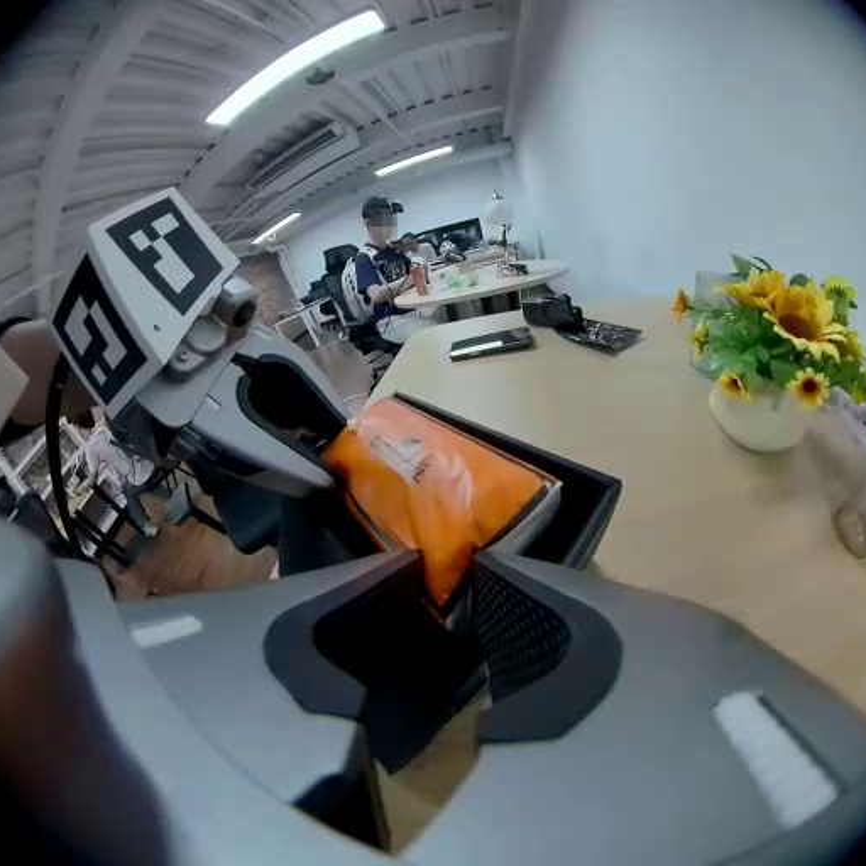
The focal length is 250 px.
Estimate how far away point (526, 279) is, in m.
1.00
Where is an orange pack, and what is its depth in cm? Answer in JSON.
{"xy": [427, 487], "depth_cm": 12.7}
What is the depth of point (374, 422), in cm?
17.3
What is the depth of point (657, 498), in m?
0.19
